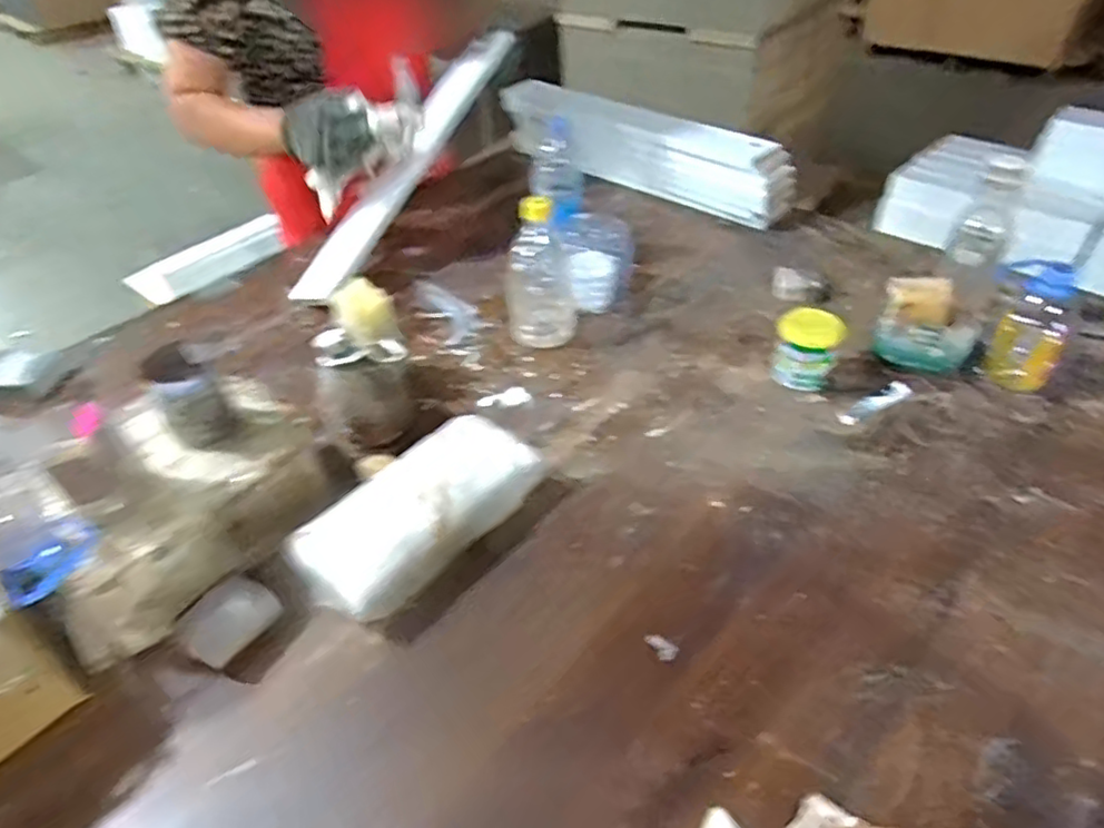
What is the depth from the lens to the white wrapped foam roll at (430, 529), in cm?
67.5
